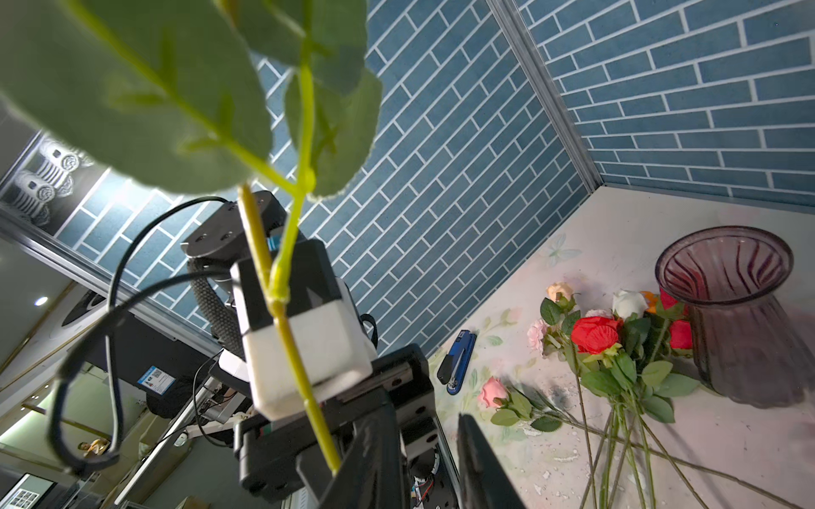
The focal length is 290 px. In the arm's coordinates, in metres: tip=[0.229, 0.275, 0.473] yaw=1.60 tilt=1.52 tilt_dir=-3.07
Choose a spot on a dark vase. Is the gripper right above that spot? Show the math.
Dark vase: pixel (723, 269)
Spot straight below the gripper: (411, 429)
Error right in the image ≈ 0.224 m
Error up in the image ≈ 0.213 m
Image right, in the arm's axes = (cos(yaw), sin(yaw)) = (cos(1.60), sin(1.60)) = (-0.029, 1.000)
Image up, in the arm's axes = (-sin(yaw), cos(yaw)) = (-1.000, -0.029)
Move = error right × image right + error up × image up = 0.224 × (-0.029, 1.000) + 0.213 × (-1.000, -0.029) = (-0.219, 0.218) m
New position = tip + move = (0.229, 0.275) + (-0.219, 0.218) = (0.010, 0.493) m
Length of the move = √((-0.219)² + 0.218²) = 0.309 m
Lined up (within 0.02 m)? 0.309 ≥ 0.02, so no
